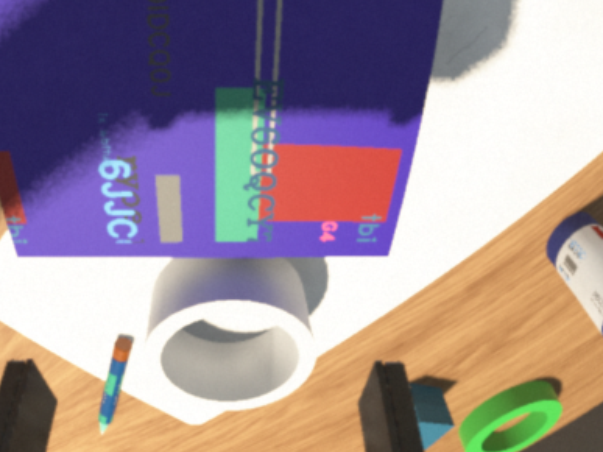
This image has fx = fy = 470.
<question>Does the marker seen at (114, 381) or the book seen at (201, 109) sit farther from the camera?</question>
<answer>marker</answer>
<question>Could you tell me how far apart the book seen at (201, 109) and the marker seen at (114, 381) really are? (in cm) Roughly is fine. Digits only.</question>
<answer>21</answer>
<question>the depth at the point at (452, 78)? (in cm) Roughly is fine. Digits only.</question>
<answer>22</answer>
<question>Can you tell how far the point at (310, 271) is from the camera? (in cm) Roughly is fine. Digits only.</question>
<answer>28</answer>
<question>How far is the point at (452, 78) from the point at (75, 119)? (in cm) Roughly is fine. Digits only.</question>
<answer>18</answer>
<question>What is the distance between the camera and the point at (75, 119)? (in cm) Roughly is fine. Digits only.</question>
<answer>18</answer>
